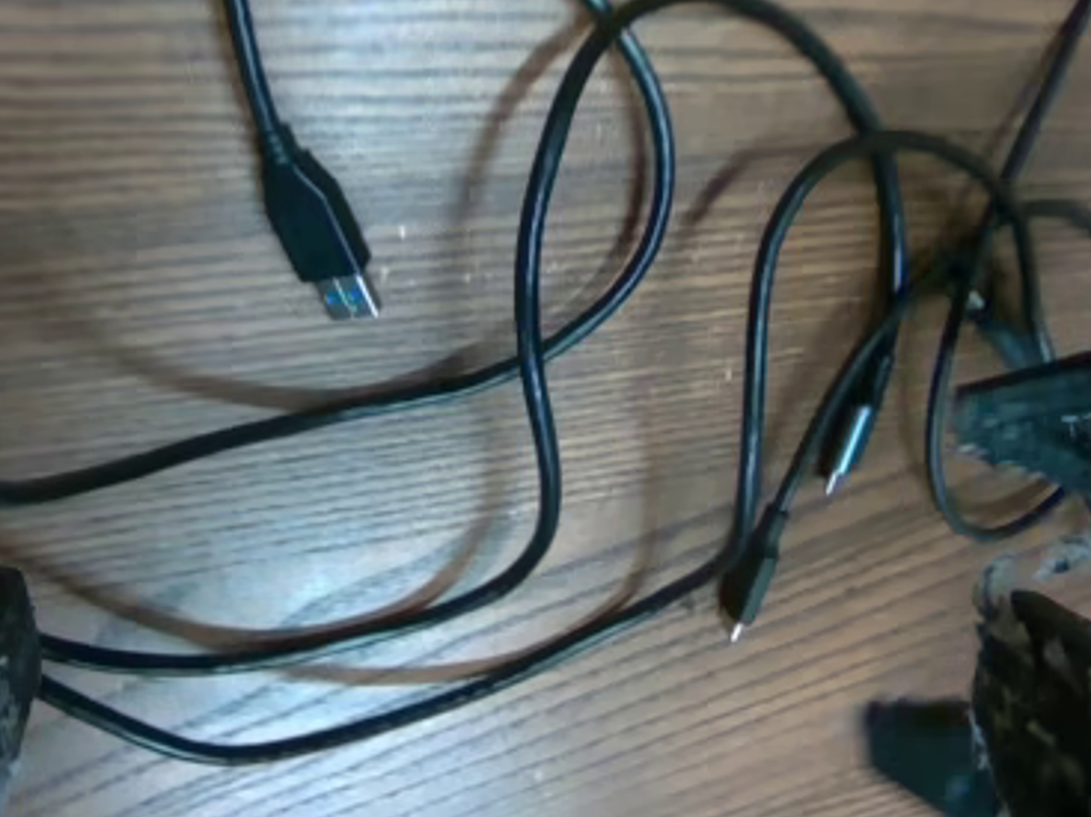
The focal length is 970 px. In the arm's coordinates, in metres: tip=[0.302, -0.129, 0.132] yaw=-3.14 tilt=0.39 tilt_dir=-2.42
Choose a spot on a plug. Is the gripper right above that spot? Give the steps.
Plug: at (310, 212)
Where the gripper would land: (338, 315)
Offset right in the image ≈ -0.006 m
Offset up in the image ≈ 0.025 m
Image right, in the arm's axes = (cos(yaw), sin(yaw)) = (cos(-3.14), sin(-3.14)) = (-1.000, -0.002)
Image up, in the arm's axes = (-sin(yaw), cos(yaw)) = (0.002, -1.000)
Move = offset right × image right + offset up × image up = -0.006 × (-1.000, -0.002) + 0.025 × (0.002, -1.000) = (0.006, -0.025) m
Target = tip + move = (0.302, -0.129) + (0.006, -0.025) = (0.308, -0.154) m
Length of the move = √(0.006² + (-0.025)²) = 0.026 m
Lined up (within 0.02 m)? 0.026 ≥ 0.02, so no
